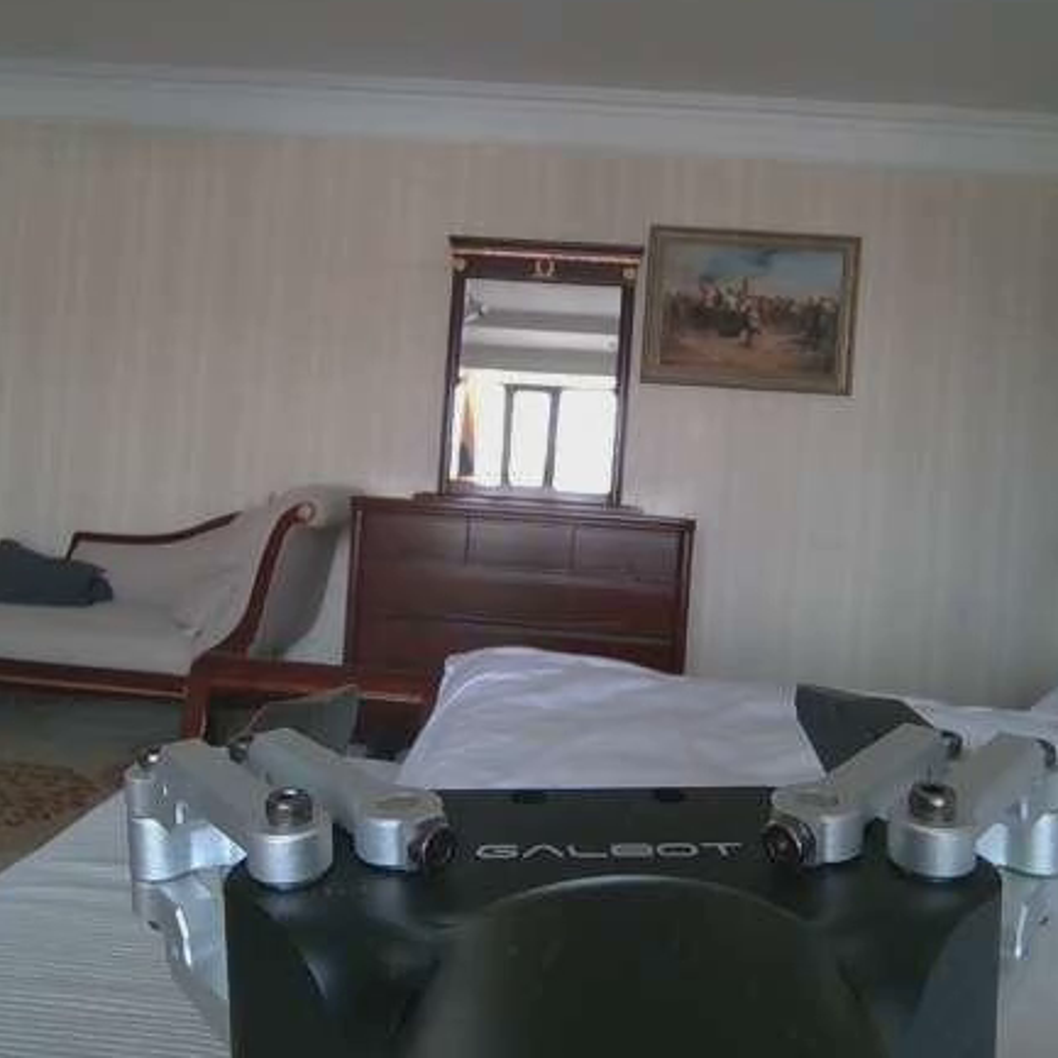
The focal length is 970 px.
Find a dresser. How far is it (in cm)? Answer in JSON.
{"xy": [455, 575], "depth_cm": 326.8}
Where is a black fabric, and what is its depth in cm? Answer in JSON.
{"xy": [15, 575], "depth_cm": 345.0}
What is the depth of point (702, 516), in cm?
371.8
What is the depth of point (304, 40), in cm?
346.2
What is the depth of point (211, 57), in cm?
365.9
